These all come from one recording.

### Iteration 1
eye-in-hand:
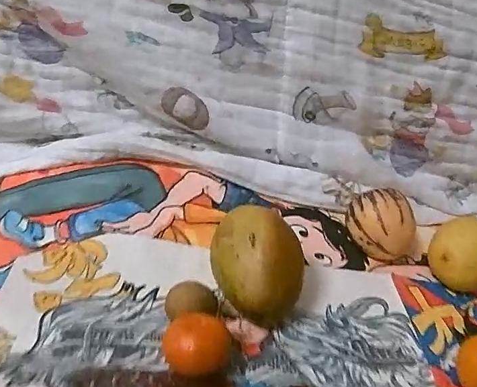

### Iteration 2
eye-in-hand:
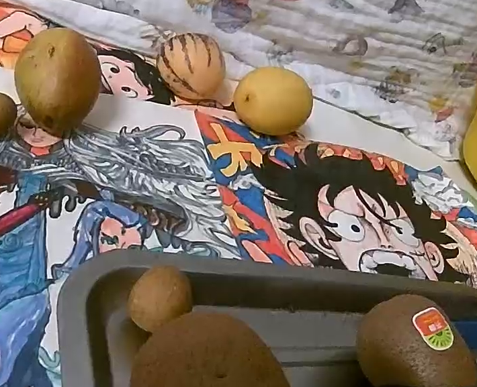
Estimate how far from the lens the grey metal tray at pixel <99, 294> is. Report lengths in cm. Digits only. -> 19.6
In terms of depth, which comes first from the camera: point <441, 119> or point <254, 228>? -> point <254, 228>
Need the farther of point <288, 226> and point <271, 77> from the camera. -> point <271, 77>
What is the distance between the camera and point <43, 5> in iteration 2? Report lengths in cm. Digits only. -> 35.8
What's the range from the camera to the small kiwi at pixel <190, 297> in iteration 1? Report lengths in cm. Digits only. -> 25.3
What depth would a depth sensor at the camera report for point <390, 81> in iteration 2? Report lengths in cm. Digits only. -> 52.8
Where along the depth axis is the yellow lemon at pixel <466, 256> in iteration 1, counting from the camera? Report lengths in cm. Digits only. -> 32.4
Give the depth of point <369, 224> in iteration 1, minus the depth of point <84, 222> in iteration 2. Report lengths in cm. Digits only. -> 11.9
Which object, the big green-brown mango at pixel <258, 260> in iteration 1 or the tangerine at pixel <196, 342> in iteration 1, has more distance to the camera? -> big green-brown mango
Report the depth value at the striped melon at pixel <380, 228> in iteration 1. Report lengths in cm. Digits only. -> 34.2
